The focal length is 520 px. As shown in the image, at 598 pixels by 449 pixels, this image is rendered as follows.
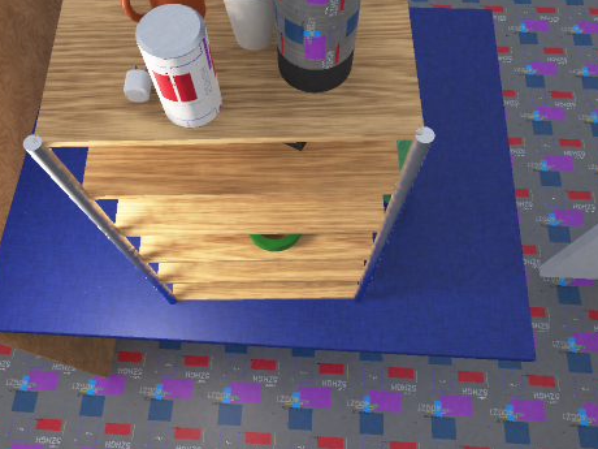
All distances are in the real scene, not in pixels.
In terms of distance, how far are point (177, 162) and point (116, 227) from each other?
0.577 ft

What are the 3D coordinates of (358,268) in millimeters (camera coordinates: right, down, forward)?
(125, 94, 1098)

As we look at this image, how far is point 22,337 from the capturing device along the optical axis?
55.27 inches

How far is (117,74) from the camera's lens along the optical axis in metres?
0.608

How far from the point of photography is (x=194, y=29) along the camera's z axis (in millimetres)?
477

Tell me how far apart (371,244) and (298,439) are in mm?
1278

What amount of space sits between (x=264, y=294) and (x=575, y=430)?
1.495 meters

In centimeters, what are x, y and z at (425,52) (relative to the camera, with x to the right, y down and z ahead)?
(36.6, -49.6, 150.7)

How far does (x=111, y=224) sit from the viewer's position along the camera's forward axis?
787mm

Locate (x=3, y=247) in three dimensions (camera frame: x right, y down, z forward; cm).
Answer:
(-74.2, 5.9, 127.4)

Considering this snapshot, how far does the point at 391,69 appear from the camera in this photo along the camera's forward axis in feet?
2.001

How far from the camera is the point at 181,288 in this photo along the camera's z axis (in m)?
1.224

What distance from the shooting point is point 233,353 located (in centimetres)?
209.6

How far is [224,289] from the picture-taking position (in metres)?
1.223

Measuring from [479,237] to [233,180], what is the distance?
78.9 centimetres

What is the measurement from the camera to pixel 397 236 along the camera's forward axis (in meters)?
1.286
